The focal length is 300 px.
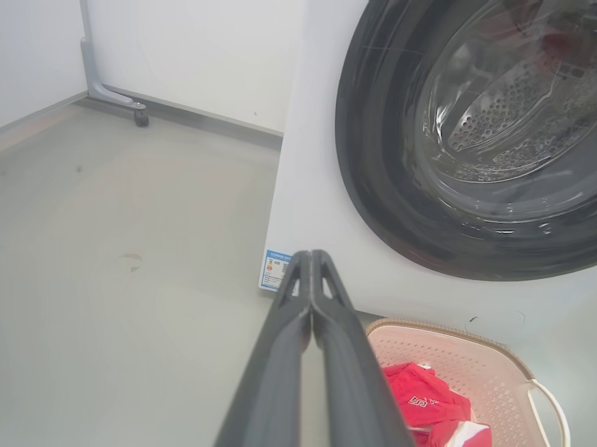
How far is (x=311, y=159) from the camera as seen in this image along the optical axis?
1.443 feet

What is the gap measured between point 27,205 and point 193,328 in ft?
1.793

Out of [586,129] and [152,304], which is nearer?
[586,129]

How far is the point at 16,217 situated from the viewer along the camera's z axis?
718 millimetres

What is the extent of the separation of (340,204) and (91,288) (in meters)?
0.522

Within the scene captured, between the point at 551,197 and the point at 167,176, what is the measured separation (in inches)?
37.47

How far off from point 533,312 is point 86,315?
2.826ft

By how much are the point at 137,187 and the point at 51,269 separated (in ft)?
1.084

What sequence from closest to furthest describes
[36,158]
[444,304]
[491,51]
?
1. [491,51]
2. [444,304]
3. [36,158]

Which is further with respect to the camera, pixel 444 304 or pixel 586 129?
pixel 444 304

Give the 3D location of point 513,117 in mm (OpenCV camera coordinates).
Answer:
(280, -140, 383)

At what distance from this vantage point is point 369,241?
0.516 meters

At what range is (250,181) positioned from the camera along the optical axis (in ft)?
3.372

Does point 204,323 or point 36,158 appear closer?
point 204,323

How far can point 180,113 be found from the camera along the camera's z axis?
4.145ft

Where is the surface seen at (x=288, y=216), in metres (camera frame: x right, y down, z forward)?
(-0.018, -0.010, 0.516)

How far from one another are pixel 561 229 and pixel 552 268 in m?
0.065

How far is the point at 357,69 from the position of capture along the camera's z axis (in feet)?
1.116

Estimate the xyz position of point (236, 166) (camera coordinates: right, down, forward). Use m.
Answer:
(-0.219, -0.197, 1.089)

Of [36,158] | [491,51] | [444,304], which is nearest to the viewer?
[491,51]

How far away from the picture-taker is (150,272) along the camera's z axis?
0.672 metres

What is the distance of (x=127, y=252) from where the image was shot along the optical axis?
701mm

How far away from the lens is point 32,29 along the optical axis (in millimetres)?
883
